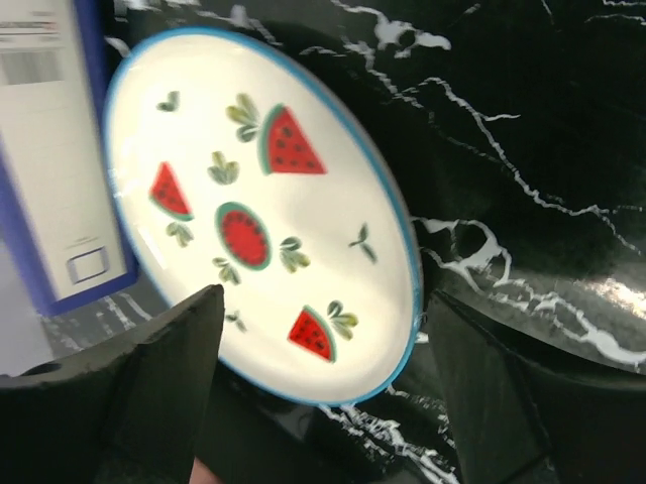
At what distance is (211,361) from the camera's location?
133 millimetres

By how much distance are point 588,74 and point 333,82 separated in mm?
86

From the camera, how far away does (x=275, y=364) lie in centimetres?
25.2

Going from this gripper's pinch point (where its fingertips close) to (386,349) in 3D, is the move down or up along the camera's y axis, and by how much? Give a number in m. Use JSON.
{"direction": "down", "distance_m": 0.030}

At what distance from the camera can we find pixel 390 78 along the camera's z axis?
143 millimetres

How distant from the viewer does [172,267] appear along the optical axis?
0.272 m

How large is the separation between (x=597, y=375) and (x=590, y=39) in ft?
0.300

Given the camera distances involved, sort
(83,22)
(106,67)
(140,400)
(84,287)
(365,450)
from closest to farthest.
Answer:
(140,400), (83,22), (106,67), (365,450), (84,287)

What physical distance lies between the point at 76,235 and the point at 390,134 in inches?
8.75

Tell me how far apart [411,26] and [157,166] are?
16.8cm

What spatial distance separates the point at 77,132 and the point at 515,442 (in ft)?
0.850

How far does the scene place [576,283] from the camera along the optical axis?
0.455 feet

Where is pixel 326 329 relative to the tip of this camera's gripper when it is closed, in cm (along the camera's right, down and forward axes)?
(0.2, 2.6, 6.5)

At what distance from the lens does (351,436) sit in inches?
10.41

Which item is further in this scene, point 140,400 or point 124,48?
point 124,48

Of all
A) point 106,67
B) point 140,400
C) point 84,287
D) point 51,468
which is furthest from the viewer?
point 84,287

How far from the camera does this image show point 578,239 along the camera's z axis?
0.132 m

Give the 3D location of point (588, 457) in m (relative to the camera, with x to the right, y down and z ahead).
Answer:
(0.040, 0.032, 0.060)

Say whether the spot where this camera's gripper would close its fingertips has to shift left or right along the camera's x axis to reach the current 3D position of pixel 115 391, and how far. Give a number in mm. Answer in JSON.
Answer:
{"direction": "left", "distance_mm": 39}

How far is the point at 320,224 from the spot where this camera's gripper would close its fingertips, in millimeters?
45

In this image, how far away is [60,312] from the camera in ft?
0.930

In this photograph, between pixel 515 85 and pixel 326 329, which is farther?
pixel 326 329

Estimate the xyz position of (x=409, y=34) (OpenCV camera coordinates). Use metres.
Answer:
(0.028, -0.071, 0.132)

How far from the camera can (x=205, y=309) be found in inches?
5.02

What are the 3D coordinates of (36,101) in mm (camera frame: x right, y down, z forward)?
(-152, -76, 205)

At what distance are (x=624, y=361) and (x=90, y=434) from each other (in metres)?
0.166
